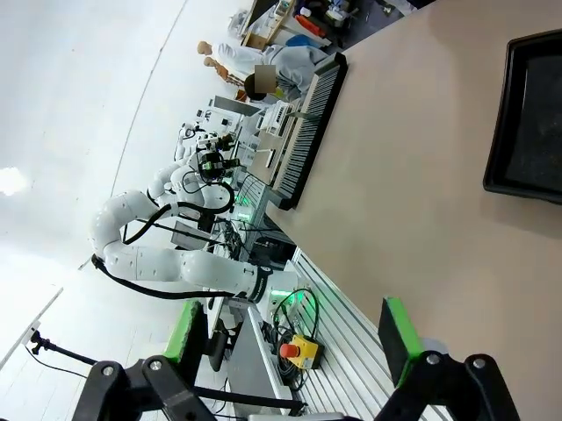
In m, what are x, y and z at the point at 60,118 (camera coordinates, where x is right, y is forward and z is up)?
(-3.642, 4.098, 1.620)

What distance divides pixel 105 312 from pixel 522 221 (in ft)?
13.84

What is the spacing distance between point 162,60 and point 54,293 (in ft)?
12.23

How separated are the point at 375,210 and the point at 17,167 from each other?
19.784 feet

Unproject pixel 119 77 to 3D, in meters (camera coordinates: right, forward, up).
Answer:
(-2.551, 4.170, 2.199)

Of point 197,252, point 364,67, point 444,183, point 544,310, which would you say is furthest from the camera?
point 197,252

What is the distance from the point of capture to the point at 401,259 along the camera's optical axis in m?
0.41

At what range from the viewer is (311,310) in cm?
91.5

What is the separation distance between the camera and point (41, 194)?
4.34 metres

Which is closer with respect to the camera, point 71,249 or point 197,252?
point 197,252

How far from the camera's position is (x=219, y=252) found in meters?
2.68

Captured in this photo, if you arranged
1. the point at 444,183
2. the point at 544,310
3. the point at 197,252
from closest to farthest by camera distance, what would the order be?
the point at 544,310 < the point at 444,183 < the point at 197,252

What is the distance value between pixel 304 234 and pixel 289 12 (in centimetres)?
432.2

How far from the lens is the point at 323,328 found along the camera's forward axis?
0.82 m

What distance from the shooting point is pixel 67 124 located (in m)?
4.15

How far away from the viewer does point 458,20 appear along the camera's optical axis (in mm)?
393

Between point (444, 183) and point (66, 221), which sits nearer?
point (444, 183)

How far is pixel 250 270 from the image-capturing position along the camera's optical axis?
3.335ft

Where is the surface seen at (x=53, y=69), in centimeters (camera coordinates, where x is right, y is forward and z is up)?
(-377.9, 380.7, 244.0)

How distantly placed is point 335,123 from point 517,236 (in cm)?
61.4

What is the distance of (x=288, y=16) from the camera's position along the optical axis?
12.900 feet

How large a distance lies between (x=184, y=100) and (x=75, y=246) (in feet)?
10.02
